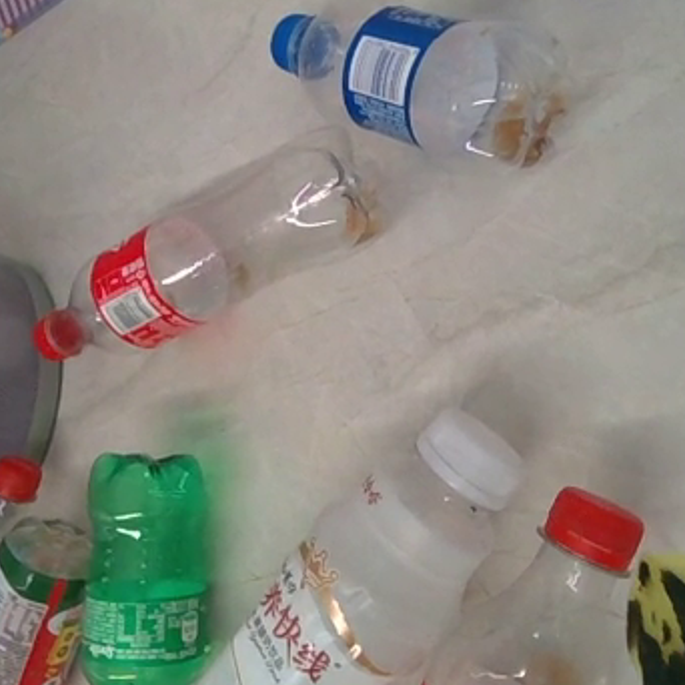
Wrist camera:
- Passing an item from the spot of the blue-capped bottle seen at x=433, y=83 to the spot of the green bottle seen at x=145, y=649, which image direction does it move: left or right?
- Left
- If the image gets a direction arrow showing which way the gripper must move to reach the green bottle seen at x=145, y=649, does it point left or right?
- Left
